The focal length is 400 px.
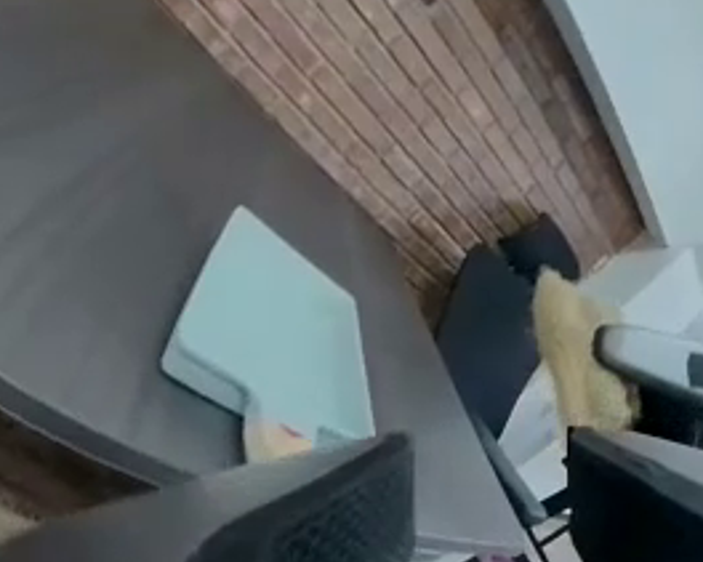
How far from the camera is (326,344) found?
354 mm

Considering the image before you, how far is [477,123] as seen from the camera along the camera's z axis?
0.926 m

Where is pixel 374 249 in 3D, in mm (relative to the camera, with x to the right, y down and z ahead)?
(45, -66, 842)

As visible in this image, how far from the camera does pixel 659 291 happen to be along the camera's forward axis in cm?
111.6

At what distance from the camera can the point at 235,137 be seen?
2.039 ft

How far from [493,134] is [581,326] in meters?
0.898

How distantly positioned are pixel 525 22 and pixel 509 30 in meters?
0.048

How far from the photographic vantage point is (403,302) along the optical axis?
747 mm

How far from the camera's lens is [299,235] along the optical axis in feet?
1.873

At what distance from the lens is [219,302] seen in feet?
0.931

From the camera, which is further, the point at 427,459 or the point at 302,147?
the point at 302,147

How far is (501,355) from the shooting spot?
1.077 meters

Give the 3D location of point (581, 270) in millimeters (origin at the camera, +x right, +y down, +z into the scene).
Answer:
(800, -28, 1254)

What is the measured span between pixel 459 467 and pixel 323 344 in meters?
0.243

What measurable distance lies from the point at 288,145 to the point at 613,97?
2.547ft

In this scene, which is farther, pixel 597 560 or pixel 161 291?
pixel 161 291

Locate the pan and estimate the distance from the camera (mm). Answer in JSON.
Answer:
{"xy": [272, 331], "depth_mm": 311}

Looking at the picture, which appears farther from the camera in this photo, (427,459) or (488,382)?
(488,382)
